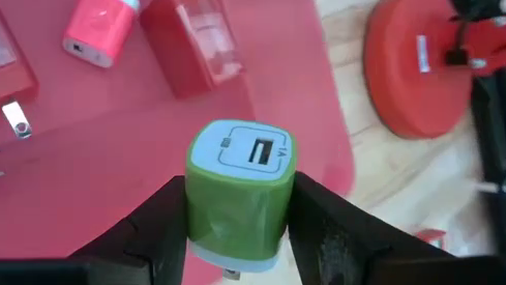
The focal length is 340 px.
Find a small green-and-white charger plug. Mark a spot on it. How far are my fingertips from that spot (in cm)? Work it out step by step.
Where the fingertips would meet: pixel (239, 190), depth ≈ 11.0 cm
Small green-and-white charger plug: pixel (239, 196), depth ≈ 8.4 cm
Ahead = object depth - fingertip depth = 8.4 - 11.0 = -2.6 cm
Right of the fingertips ≈ -0.2 cm
Down from the fingertips ≈ -0.3 cm
Straight-line distance = √(ahead² + right² + down²) = √((-2.6)² + (-0.2)² + (-0.3)²) = 2.6 cm
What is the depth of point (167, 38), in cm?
19.0
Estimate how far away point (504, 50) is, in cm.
27.9
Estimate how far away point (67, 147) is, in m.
0.183
